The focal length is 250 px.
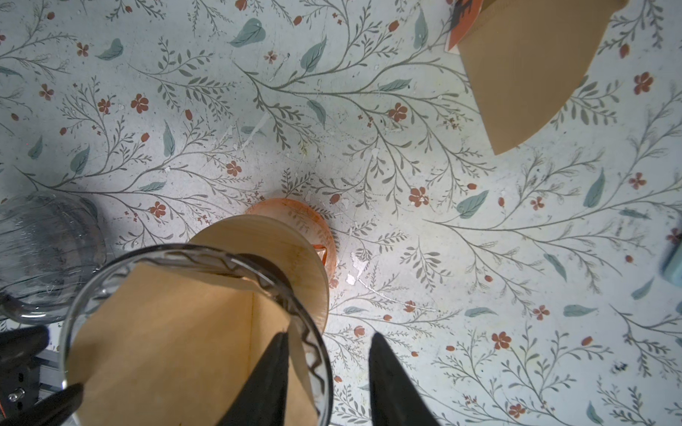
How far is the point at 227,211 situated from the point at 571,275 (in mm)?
340

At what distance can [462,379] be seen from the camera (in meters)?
0.275

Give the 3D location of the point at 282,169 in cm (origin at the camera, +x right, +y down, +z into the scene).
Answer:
(-5.7, -3.9, 23.8)

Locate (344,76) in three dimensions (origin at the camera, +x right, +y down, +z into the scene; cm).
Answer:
(0.2, -11.6, 22.4)

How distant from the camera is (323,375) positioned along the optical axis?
99mm

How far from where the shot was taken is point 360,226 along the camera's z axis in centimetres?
24.8

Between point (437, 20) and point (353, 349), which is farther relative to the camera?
point (353, 349)

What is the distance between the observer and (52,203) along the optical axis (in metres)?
0.218

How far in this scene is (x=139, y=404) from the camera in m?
0.107

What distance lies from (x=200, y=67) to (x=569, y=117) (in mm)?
338

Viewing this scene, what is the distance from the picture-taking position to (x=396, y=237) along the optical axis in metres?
0.250

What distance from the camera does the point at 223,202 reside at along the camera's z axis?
9.60 inches

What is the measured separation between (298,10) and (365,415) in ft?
1.269

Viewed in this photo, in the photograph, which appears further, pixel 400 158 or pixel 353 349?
pixel 353 349

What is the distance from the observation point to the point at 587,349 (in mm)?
268

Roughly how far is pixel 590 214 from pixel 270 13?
0.340 meters

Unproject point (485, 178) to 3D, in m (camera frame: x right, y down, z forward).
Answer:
(0.134, -0.031, 0.240)

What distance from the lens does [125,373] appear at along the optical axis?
105 millimetres

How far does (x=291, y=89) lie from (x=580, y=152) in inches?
10.57

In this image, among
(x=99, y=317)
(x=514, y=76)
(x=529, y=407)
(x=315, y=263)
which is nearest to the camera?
(x=99, y=317)

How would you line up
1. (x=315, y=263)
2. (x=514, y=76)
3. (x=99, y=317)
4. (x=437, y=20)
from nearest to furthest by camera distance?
(x=99, y=317) < (x=315, y=263) < (x=514, y=76) < (x=437, y=20)

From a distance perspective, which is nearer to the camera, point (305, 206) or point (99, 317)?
point (99, 317)

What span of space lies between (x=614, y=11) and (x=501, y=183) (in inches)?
4.98
